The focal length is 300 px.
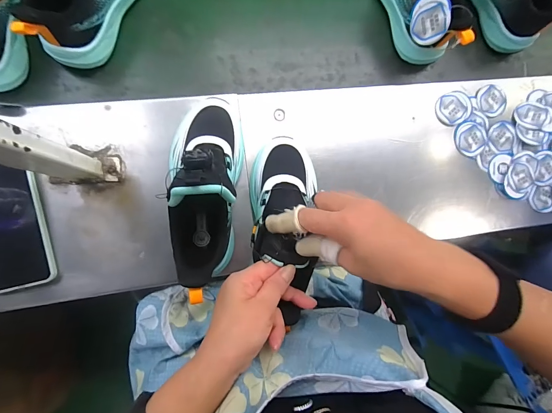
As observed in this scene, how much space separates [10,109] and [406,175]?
52.5 centimetres

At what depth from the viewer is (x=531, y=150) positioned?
1.490 ft

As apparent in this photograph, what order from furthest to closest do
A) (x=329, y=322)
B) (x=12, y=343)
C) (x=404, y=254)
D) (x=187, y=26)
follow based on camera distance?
(x=12, y=343)
(x=187, y=26)
(x=329, y=322)
(x=404, y=254)

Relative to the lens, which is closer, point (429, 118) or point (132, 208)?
point (132, 208)

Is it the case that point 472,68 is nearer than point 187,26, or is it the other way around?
point 187,26

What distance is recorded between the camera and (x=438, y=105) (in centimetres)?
44.8

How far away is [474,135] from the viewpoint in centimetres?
44.8

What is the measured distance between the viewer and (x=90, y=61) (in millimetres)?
384

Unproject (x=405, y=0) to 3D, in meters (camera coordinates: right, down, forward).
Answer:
(0.178, -0.285, 0.414)

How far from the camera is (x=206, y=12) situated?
42.9 centimetres

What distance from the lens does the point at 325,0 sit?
1.489 ft

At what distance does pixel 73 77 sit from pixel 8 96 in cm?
8.3

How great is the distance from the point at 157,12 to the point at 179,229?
0.31 m

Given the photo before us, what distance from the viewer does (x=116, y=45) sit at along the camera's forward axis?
410 millimetres

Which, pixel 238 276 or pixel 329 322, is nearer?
pixel 238 276

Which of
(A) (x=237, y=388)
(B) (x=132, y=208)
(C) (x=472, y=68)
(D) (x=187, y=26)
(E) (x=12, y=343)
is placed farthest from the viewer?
(E) (x=12, y=343)

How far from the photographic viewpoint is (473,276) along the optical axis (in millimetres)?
228

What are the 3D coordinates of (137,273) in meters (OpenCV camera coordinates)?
(-0.173, 0.084, 0.384)

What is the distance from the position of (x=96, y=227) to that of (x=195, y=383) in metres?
0.24

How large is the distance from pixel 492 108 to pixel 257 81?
35.5cm

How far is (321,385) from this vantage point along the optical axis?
0.819 feet

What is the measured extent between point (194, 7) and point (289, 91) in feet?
0.58

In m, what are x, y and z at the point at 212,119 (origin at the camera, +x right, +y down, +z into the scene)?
(-0.074, -0.103, 0.360)
